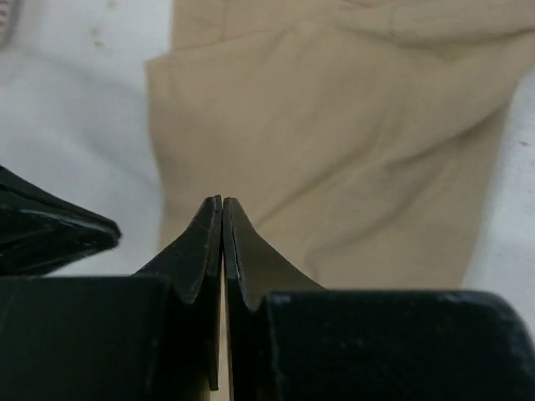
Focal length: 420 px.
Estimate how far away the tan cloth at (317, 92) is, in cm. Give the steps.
Real size ≈ 25.6 cm
Endpoints: (149, 85), (507, 102)
Size in the image = sqrt((507 - 149)^2 + (102 - 85)^2) = 358 px
Distance from the camera = focal length * real size / size in the image = 420 * 25.6 / 358 = 30.0 cm
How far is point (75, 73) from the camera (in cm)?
40.6
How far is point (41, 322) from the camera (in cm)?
3.2
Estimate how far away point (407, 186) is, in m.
0.257
